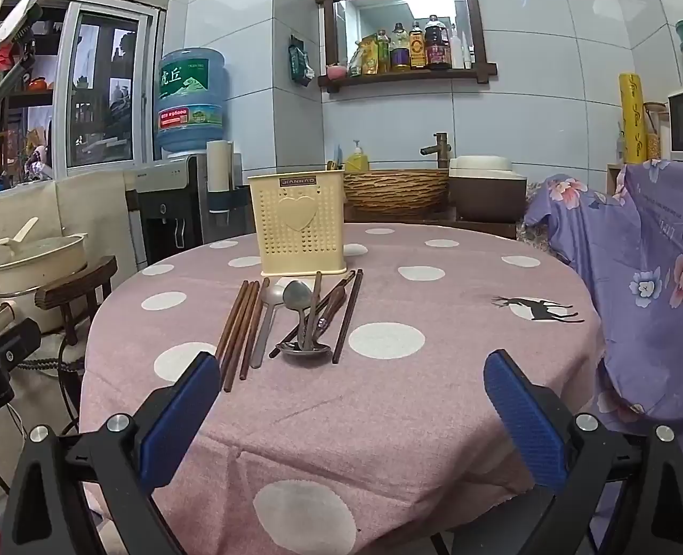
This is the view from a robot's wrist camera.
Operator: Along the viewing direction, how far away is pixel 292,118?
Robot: about 1.155 m
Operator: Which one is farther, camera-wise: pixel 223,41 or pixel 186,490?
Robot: pixel 223,41
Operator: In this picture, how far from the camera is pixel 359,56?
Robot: about 1.145 m
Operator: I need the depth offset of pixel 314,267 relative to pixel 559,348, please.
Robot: about 0.249 m
